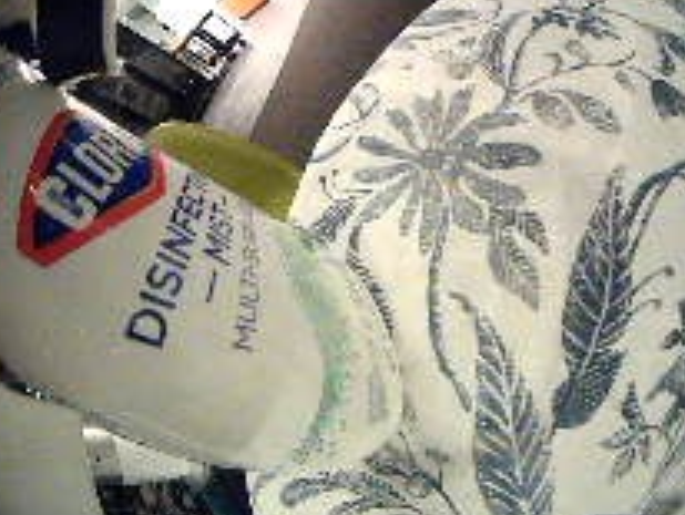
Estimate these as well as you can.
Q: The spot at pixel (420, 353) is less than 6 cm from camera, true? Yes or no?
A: No
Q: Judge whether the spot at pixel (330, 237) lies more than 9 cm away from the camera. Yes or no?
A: Yes
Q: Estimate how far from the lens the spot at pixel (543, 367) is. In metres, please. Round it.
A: ~0.08 m
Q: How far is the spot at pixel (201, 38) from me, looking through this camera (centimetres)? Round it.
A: ~236 cm
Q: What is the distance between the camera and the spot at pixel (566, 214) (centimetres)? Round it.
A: ~8 cm
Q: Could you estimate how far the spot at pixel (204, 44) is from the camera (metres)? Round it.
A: ~2.45 m
